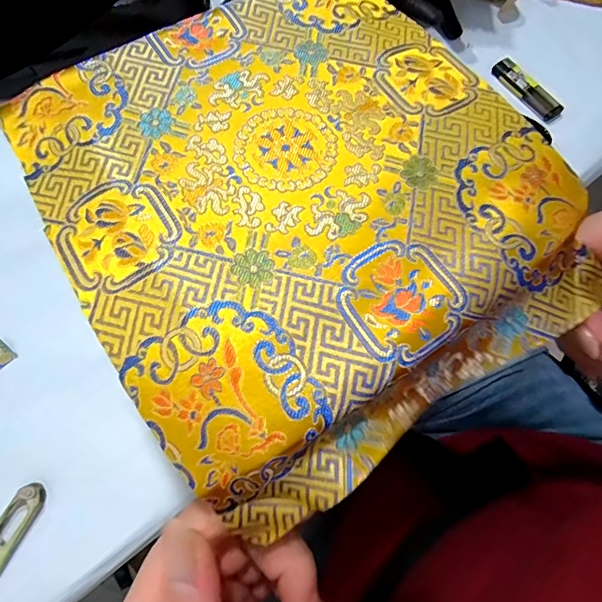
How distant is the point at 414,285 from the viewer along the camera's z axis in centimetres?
14.1

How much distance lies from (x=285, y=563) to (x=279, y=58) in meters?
0.211

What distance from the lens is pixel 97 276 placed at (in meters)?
0.140

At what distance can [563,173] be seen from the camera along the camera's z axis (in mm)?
154

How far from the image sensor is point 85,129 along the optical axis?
0.509 ft

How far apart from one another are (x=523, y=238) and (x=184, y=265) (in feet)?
0.416

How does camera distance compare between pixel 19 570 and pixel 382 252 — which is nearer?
pixel 382 252

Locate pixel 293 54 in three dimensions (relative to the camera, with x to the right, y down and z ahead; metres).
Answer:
(-0.004, -0.114, 0.169)

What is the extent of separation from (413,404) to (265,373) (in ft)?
0.210

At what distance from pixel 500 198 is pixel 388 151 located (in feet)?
0.159

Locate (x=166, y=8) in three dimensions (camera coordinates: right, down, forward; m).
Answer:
(-0.133, -0.291, 0.359)

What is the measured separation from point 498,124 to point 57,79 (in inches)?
7.56

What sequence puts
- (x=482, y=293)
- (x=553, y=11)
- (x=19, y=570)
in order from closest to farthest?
(x=482, y=293), (x=19, y=570), (x=553, y=11)

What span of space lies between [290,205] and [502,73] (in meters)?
0.380

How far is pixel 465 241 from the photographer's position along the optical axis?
14.6cm

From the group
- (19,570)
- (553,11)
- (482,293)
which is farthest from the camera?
(553,11)

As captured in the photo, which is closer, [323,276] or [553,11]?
[323,276]

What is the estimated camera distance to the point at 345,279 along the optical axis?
0.464ft

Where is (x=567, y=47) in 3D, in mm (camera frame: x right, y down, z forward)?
(299, -285, 405)

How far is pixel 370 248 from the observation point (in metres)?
0.144

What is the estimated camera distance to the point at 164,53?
16.7 centimetres

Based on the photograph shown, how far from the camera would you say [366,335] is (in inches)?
5.37

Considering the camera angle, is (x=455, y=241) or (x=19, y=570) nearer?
(x=455, y=241)
